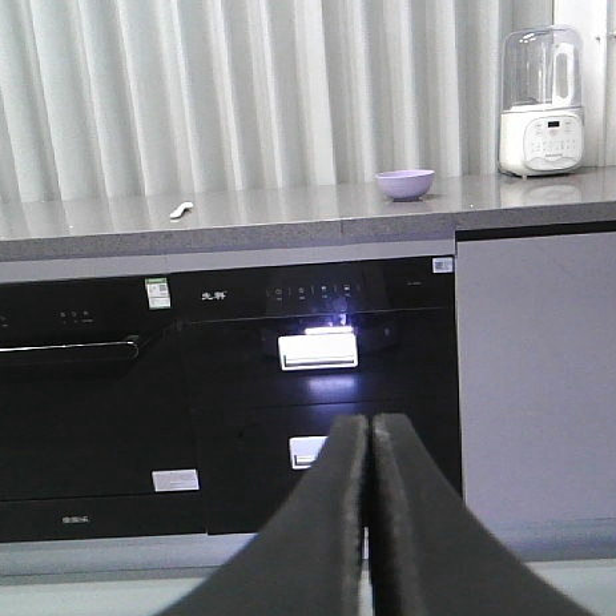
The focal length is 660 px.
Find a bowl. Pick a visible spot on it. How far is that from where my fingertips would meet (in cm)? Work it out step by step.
Where the fingertips would meet: at (372, 462), depth ≈ 12.0 cm
Bowl: at (401, 185), depth ≈ 142.1 cm
Forward = object depth - fingertip depth = 142.1 - 12.0 = 130.1 cm
Right of the fingertips ≈ 6.2 cm
Down from the fingertips ≈ -27.3 cm
Distance = sqrt(forward^2 + right^2 + down^2) = sqrt(130.1^2 + 6.2^2 + (-27.3)^2) = 133.1 cm
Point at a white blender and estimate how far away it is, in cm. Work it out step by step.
Position in the image: (539, 92)
Edge pixels: (541, 28), (541, 173)
Apparent size = 173 - 28 = 145 px
Actual size ≈ 36.1 cm
Distance = focal length * actual size / apparent size = 660 * 36.1 / 145 = 164.3 cm
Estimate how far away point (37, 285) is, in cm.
135.2
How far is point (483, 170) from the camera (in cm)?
191.3
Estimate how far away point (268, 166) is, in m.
1.92
